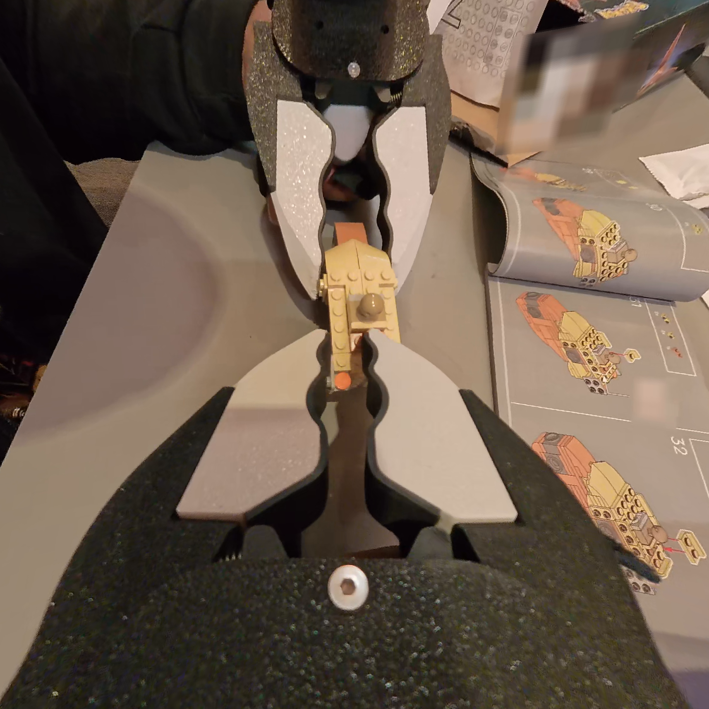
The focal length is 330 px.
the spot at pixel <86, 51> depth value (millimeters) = 224
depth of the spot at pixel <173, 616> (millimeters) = 45
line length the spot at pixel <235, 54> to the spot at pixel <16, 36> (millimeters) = 153
